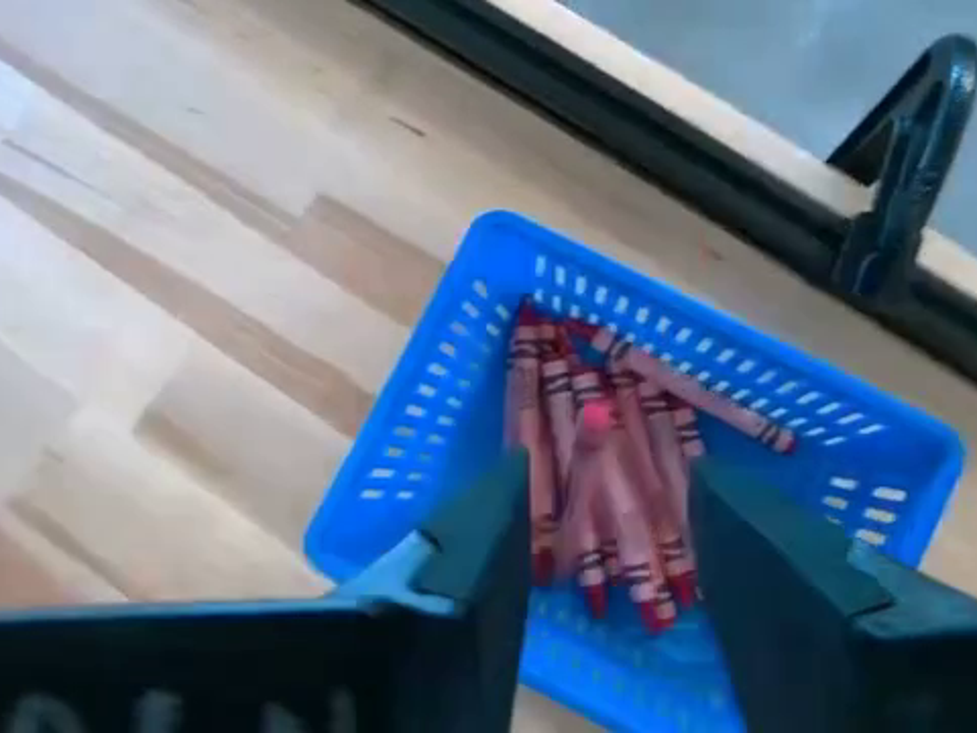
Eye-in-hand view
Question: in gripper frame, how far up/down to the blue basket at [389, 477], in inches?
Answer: Shift 1.8 in down.

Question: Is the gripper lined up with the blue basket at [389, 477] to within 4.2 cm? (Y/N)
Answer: N.

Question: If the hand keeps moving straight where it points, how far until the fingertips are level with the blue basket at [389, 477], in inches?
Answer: 3.2 in from the fingertips.

